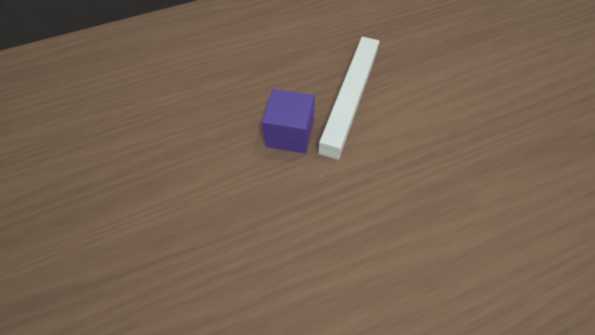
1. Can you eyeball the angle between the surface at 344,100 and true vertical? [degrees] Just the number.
90
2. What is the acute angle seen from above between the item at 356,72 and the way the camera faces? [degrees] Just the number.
21
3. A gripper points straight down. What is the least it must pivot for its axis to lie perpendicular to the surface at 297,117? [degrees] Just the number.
0
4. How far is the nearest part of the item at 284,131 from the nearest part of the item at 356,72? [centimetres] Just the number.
1.1
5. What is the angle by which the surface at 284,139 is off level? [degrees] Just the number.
90
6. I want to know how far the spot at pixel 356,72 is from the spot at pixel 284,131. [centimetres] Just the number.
10.6
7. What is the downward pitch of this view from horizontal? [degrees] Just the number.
59
